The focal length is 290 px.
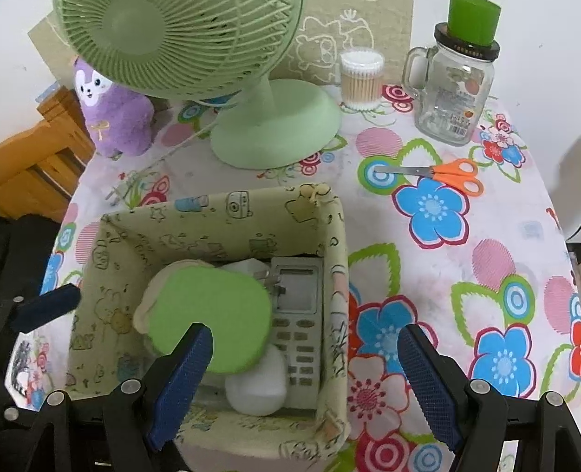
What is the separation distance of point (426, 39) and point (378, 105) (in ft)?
0.44

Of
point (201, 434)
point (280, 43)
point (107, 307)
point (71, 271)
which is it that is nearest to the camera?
point (201, 434)

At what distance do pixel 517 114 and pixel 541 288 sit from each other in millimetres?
372

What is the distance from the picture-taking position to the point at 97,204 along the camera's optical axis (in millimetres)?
361

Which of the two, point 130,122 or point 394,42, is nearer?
point 394,42

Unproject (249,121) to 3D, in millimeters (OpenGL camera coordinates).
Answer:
(-52, 143, -336)

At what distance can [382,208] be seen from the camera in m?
0.28

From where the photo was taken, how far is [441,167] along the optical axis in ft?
0.95

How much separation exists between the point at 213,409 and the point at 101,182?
0.39 meters

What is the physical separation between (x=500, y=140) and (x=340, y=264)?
1.092 feet

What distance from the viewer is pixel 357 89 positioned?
12.80 inches

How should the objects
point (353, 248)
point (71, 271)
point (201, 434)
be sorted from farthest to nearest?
point (71, 271)
point (353, 248)
point (201, 434)

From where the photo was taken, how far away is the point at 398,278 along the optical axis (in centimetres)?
24.0

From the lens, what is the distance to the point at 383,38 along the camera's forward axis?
319 mm

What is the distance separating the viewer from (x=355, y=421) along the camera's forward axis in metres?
0.19

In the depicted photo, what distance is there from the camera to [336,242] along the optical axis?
0.16 metres

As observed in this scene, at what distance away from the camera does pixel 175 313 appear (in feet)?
0.62

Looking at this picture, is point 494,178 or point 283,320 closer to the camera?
point 283,320

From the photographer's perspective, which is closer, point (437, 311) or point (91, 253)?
point (91, 253)

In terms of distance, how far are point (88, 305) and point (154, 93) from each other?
0.605ft

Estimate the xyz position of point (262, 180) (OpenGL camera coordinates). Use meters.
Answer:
(-0.032, 0.063, -0.318)

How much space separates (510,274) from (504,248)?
0.091ft

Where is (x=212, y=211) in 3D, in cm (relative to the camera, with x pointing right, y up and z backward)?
(-5.4, 1.7, -19.2)
